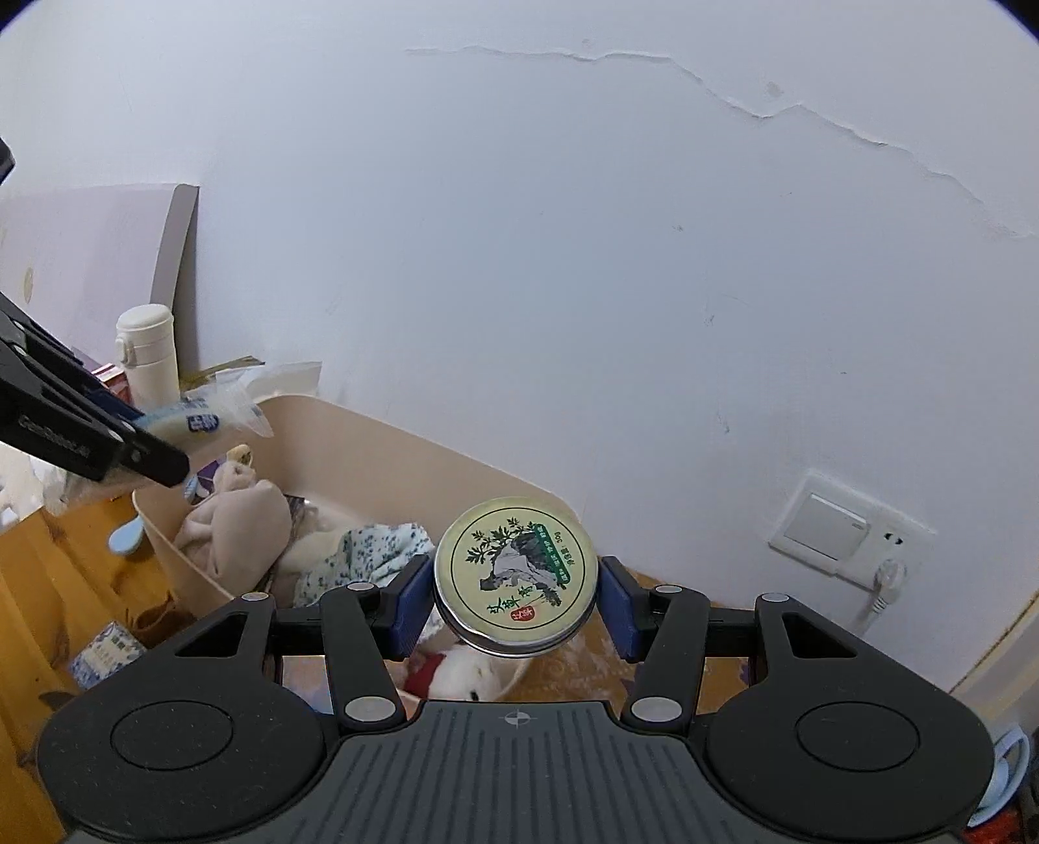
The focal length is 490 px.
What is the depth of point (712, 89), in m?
0.27
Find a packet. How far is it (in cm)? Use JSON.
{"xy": [195, 422], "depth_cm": 19.6}
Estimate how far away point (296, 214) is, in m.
0.45
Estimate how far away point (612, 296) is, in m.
0.38
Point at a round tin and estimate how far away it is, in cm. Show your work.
Position in the image: (515, 575)
Endpoints: (435, 578), (597, 578)
Size in the image = 597 - 435 = 162 px
True size ≈ 4.5 cm
Depth = focal length * true size / size in the image = 490 * 4.5 / 162 = 13.6 cm
